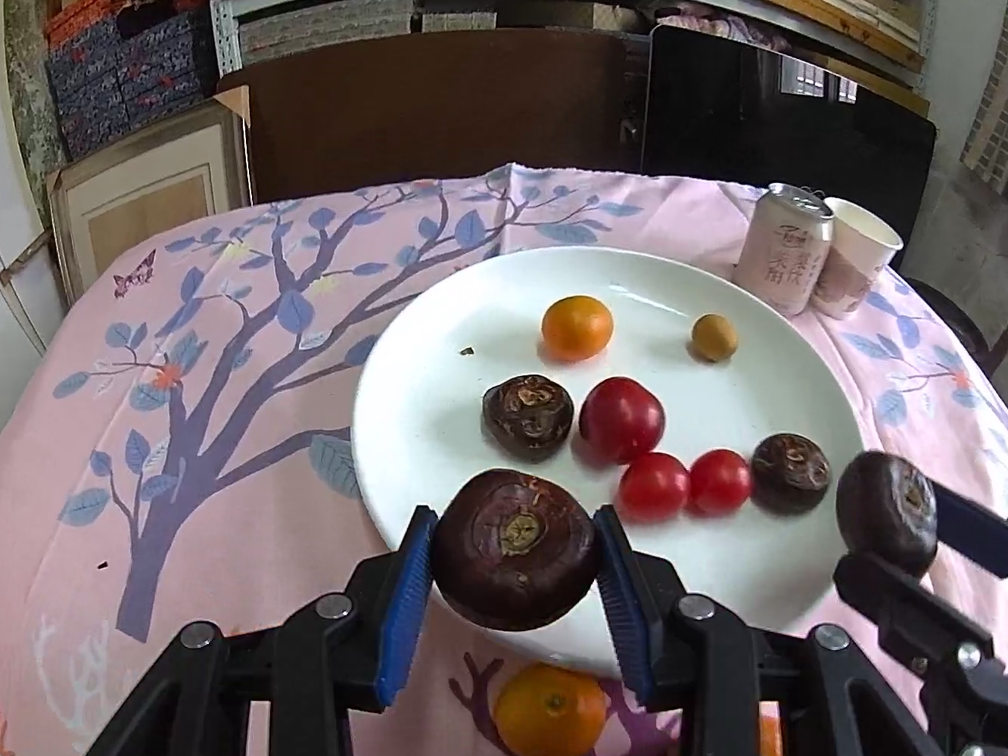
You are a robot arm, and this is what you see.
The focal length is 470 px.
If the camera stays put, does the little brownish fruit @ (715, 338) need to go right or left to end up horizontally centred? left
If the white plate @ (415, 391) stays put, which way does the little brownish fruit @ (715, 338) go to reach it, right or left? left
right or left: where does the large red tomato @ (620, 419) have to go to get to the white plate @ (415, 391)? left
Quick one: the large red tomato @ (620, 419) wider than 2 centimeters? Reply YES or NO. YES.
